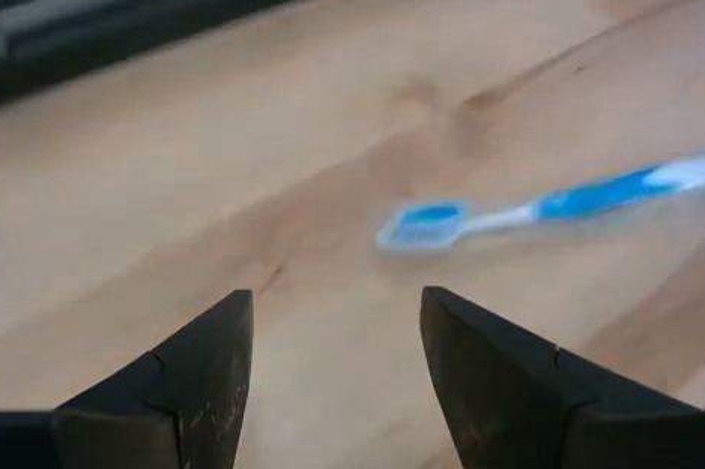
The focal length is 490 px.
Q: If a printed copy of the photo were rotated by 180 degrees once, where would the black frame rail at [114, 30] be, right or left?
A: right
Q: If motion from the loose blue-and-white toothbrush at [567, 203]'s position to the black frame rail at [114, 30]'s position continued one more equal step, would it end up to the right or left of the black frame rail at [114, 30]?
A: left
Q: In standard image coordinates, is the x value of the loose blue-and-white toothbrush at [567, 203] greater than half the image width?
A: yes
